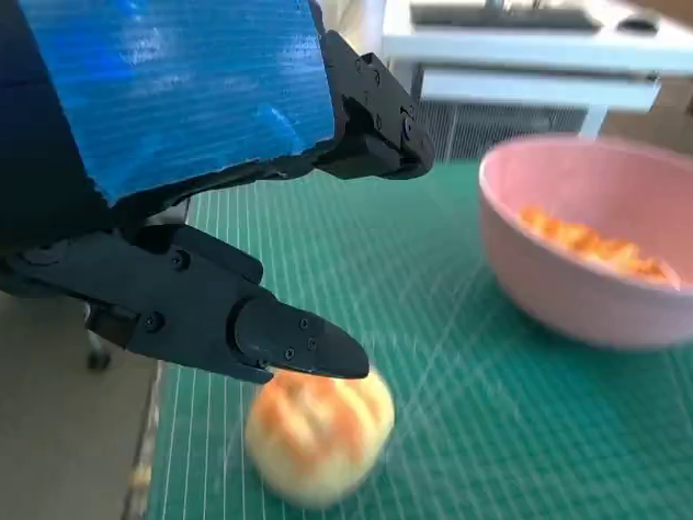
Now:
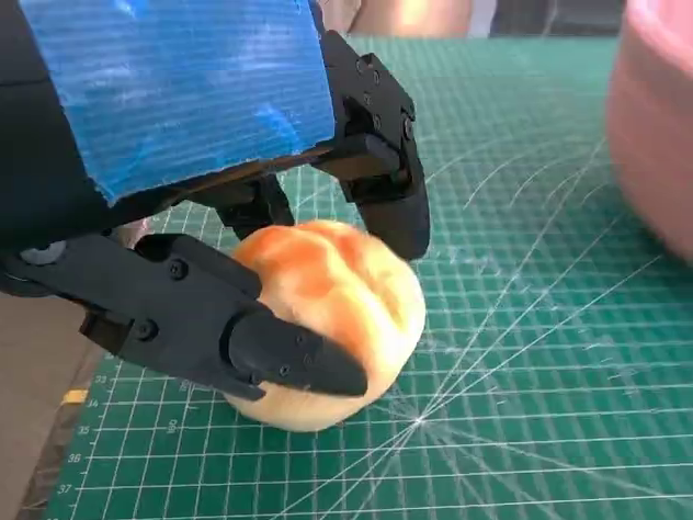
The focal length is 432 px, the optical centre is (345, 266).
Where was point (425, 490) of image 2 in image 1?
[396, 501]
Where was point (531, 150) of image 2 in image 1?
[439, 255]
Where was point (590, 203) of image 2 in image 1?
[482, 291]
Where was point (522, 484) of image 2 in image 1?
[457, 487]
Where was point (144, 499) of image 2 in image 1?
out of view
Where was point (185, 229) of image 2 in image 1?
hidden
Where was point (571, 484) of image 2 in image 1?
[487, 482]
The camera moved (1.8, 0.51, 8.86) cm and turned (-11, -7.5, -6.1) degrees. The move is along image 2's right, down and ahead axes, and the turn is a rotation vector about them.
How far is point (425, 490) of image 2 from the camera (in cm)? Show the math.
In image 1: (396, 501)
Lens distortion: small
Without the rotation = (396, 501) rotated by (11, 7.5, 6.1) degrees = (428, 413)
Disparity in y = 413 - 490 = -77 px
Pixels from centre = 413 - 266 = 147 px
Depth = (focal length * move down - pixels from centre * move ahead) / disparity = (432 * 0.51 - 147 * 8.86) / (-77) = (220.32 - 1302.42) / (-77) = -1082.1 / (-77) = 14.1 cm
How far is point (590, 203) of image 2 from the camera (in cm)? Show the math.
In image 1: (482, 291)
Lens distortion: small
Without the rotation = (482, 291) rotated by (11, 7.5, 6.1) degrees = (549, 225)
Disparity in x = 549 - 590 = -41 px
Pixels from centre = 549 - 345 = 204 px
Depth = (focal length * move right - pixels from centre * move ahead) / disparity = (432 * 1.8 - 204 * 8.86) / (-41) = (777.6 - 1807.44) / (-41) = -1029.84 / (-41) = 25.1 cm
